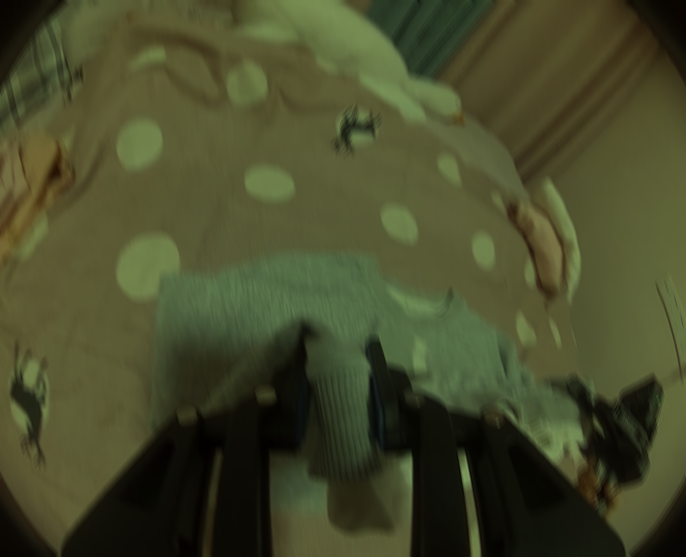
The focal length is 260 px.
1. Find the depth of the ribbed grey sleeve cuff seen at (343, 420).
75 mm.
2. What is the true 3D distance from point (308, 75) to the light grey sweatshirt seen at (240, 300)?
375 mm.
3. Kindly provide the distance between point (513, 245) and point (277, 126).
516 mm.
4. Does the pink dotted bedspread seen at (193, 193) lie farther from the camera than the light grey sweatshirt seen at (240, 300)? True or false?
True.
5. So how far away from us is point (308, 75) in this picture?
330 mm.
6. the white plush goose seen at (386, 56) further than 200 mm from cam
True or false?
True.
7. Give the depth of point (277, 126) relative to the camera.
338 mm.
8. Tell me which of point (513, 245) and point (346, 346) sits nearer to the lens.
Point (346, 346).
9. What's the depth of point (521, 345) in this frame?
386 mm.
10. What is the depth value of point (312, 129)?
358 mm.
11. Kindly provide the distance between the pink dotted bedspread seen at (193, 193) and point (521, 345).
552 mm.
